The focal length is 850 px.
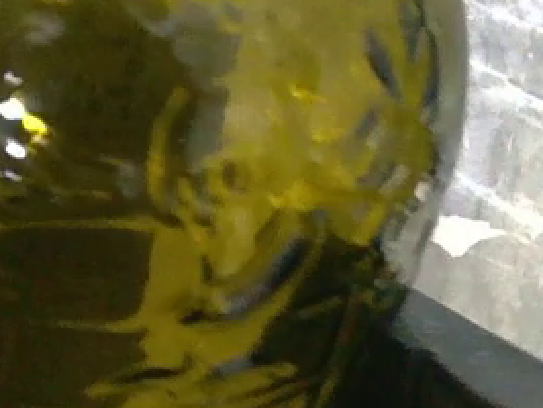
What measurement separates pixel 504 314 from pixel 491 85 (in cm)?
6.3

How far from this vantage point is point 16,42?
68mm

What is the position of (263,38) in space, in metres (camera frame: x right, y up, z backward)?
(-0.001, 0.015, -0.076)

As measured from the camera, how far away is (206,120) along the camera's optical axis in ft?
0.25

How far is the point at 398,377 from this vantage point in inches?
3.91

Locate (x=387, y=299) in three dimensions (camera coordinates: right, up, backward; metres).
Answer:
(0.012, -0.010, -0.101)

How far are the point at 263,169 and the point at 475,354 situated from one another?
3.4cm

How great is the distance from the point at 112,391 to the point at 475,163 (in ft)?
0.59

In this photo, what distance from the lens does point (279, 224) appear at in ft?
0.27

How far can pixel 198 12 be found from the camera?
73 mm

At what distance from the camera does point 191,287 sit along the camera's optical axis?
8.0cm

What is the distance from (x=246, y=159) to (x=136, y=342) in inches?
0.79

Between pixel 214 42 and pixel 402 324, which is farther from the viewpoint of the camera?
pixel 402 324

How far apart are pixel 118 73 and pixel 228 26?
11 mm

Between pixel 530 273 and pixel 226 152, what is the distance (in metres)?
0.18

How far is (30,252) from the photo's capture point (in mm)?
74

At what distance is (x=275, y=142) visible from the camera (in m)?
0.08

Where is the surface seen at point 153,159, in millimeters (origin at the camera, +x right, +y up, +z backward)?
(-10, 4, -74)

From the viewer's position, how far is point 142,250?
0.08 m
